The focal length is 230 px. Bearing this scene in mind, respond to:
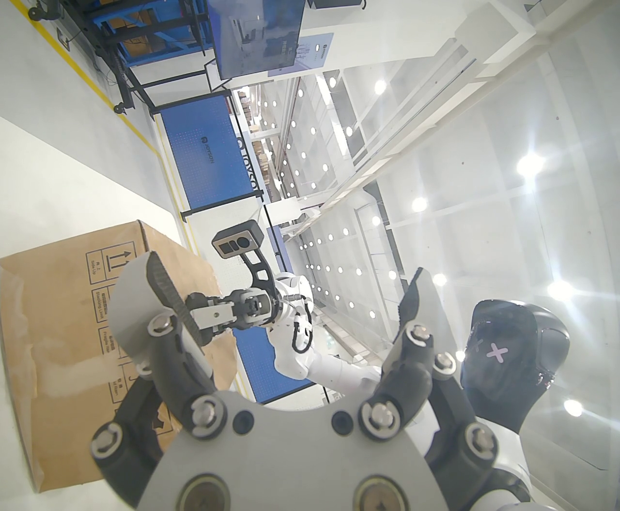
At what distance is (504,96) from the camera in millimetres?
3183

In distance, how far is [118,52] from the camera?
76.17 inches

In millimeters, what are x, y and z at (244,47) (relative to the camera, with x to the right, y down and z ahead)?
(-469, -1930, 2007)

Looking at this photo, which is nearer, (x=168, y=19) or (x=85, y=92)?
(x=85, y=92)

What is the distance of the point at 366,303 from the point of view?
673.0 cm

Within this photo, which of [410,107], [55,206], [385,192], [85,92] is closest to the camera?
[55,206]

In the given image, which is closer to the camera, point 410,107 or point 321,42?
point 321,42

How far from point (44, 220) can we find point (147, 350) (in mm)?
364

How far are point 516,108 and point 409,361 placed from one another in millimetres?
4964

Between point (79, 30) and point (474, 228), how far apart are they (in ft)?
18.46

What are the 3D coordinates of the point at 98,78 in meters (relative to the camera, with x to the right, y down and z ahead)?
(-1.729, -1.582, 1.843)

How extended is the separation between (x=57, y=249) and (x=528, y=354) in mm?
747

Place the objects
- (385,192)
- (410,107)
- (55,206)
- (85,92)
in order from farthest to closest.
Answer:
(385,192) → (410,107) → (85,92) → (55,206)

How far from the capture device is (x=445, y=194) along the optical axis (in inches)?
164.80

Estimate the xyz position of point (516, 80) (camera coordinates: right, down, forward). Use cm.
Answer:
(319.2, -260.8, 300.8)

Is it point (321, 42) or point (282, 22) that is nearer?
point (282, 22)

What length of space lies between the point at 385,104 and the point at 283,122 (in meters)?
2.78

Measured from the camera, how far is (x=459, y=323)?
443.0cm

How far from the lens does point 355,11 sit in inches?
95.79

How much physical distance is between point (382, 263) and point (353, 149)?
282.5 centimetres

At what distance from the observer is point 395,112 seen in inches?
162.83

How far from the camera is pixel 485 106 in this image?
3407 mm

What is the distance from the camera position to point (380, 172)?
5.09 metres
